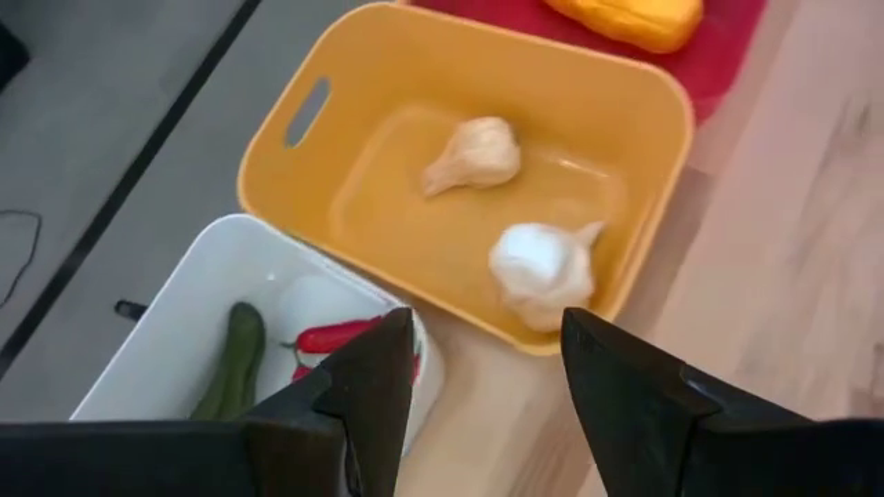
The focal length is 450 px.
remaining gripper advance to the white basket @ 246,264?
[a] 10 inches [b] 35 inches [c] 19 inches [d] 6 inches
d
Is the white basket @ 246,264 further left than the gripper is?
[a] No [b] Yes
b
